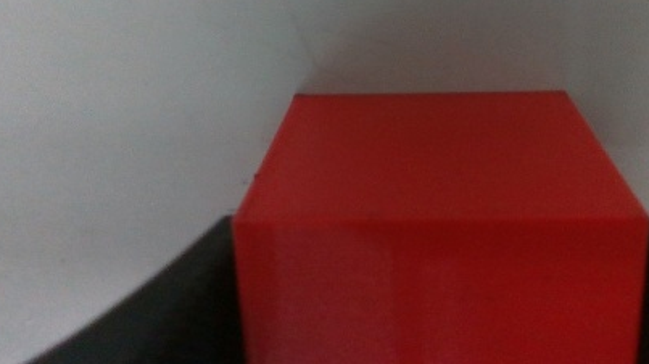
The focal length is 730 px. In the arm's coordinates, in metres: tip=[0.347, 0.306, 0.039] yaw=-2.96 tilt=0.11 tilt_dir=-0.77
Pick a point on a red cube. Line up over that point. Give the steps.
Red cube: at (443, 221)
Spot straight below the gripper: (432, 279)
Error right in the image ≈ 0.001 m
Error up in the image ≈ 0.021 m
Image right, in the arm's axes = (cos(yaw), sin(yaw)) = (cos(-2.96), sin(-2.96)) = (-0.984, -0.181)
Image up, in the arm's axes = (-sin(yaw), cos(yaw)) = (0.181, -0.984)
Move = error right × image right + error up × image up = 0.001 × (-0.984, -0.181) + 0.021 × (0.181, -0.984) = (0.003, -0.021) m
Goal = tip + move = (0.347, 0.306) + (0.003, -0.021) = (0.350, 0.285) m
Length of the move = √(0.003² + (-0.021)²) = 0.021 m
Lined up before moving (within 0.02 m)? 0.021 ≥ 0.02, so no
